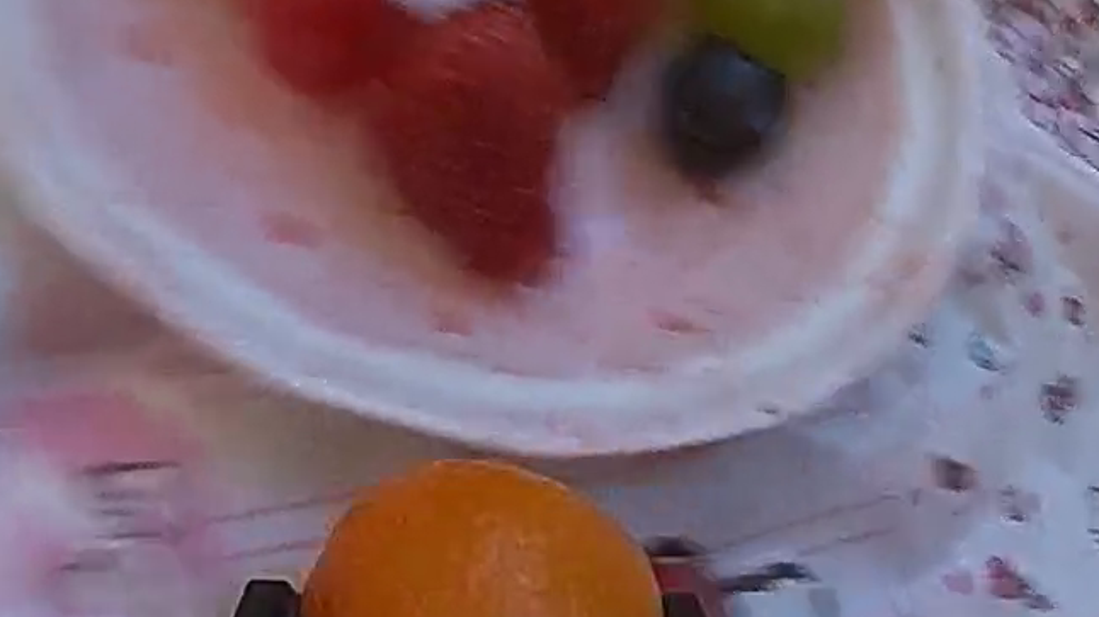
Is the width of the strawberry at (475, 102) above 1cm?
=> yes
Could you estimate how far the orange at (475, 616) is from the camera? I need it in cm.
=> About 10.0cm from the camera.
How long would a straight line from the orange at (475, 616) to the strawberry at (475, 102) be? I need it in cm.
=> Looks like 8.2cm.
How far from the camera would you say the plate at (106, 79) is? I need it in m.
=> It's roughly 0.158m from the lens.
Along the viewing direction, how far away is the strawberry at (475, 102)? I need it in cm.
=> About 15.2cm from the camera.
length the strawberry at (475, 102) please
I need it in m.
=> Somewhere around 0.043m.
